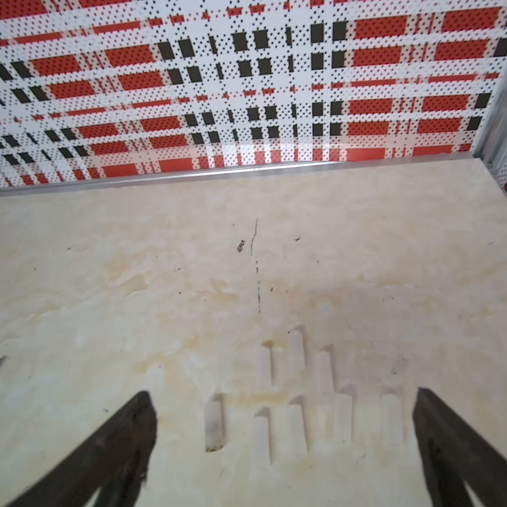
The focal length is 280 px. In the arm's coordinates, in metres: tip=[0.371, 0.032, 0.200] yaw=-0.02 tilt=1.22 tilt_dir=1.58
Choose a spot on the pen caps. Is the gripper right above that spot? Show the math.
Pen caps: at (297, 408)
Spot straight below the gripper: (303, 486)
Error right in the picture: about -0.003 m
Error up in the picture: about 0.055 m
Picture right, in the arm's axes = (cos(yaw), sin(yaw)) = (cos(-0.02), sin(-0.02)) = (1.000, -0.020)
Picture up, in the arm's axes = (-sin(yaw), cos(yaw)) = (0.020, 1.000)
Move = error right * picture right + error up * picture up = -0.003 * (1.000, -0.020) + 0.055 * (0.020, 1.000) = (-0.002, 0.055) m
New position = tip + move = (0.371, 0.032) + (-0.002, 0.055) = (0.369, 0.087) m
Distance to move = sqrt((-0.002)^2 + 0.055^2) = 0.055 m
Lined up (within 0.02 m)? 0.055 >= 0.02, so no
